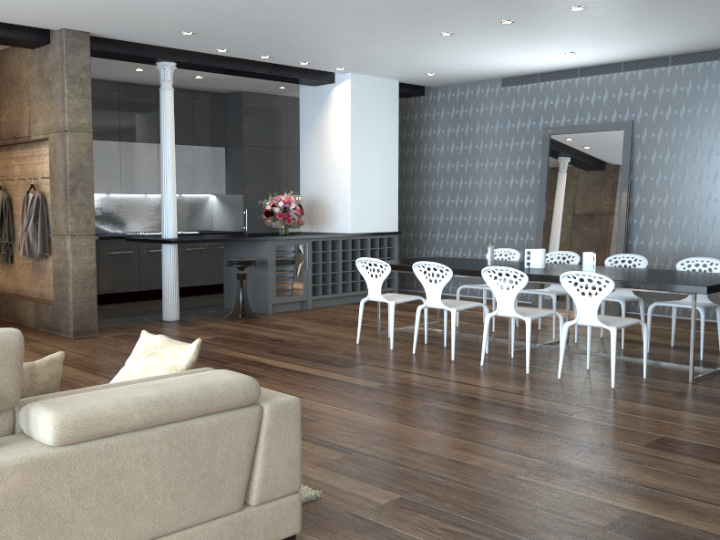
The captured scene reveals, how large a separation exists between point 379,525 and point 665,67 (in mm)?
7723

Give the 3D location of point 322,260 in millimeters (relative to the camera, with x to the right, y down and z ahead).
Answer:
(-493, -124, 10488)

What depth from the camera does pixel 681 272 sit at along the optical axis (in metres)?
7.05

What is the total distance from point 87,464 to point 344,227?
27.0 feet

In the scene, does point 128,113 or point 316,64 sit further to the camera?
point 128,113

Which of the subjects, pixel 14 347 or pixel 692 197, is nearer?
pixel 14 347

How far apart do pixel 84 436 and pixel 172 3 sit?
201 inches

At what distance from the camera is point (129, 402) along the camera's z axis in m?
2.59

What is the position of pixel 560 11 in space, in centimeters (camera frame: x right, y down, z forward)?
(176, -226, 716)

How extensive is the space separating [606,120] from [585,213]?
3.76 feet

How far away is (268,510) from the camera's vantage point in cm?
301

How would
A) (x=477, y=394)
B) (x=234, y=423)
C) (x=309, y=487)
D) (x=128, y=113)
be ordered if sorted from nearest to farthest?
(x=234, y=423) < (x=309, y=487) < (x=477, y=394) < (x=128, y=113)

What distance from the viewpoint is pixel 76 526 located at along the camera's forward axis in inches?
96.6

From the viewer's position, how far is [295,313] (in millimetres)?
9791

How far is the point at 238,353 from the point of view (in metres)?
7.15

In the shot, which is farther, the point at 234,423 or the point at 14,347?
the point at 234,423

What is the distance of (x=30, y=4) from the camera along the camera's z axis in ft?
21.9

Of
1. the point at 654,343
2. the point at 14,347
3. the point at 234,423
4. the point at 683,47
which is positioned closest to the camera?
the point at 14,347

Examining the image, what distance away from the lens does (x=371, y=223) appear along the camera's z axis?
1082 centimetres

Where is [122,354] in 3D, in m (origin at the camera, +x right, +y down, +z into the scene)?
(-2.11, 0.75, 7.09)

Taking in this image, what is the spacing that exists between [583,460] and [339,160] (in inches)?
274

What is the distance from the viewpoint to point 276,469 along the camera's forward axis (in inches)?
119

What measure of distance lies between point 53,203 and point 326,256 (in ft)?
11.9
